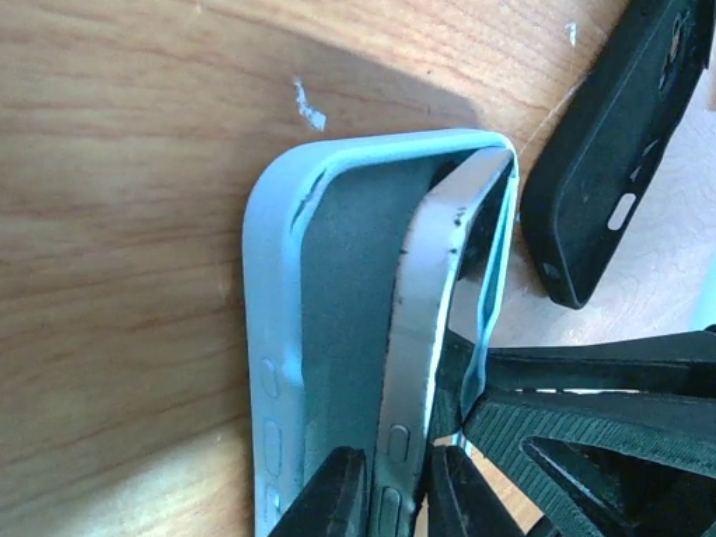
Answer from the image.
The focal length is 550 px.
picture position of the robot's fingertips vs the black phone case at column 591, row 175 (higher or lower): lower
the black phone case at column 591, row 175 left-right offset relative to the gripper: 0.071 meters right
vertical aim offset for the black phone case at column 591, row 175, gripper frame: 0.023 meters up
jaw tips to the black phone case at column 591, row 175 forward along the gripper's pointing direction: 0.124 meters
